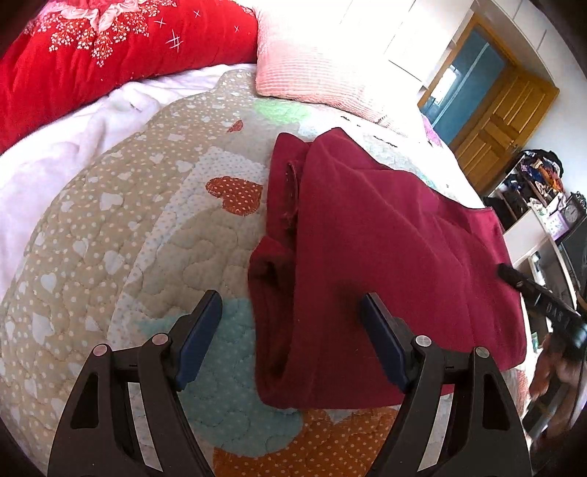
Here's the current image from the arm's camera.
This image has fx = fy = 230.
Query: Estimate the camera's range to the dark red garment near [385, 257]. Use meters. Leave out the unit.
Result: 0.136
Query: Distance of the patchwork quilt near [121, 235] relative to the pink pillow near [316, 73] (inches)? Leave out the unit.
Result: 13.3
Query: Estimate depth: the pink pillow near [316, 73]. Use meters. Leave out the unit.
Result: 0.281
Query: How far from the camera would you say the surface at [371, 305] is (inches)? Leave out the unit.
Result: 3.9
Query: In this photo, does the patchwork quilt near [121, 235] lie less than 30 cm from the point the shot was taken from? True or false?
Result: True
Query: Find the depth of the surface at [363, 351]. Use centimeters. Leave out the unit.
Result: 10.2
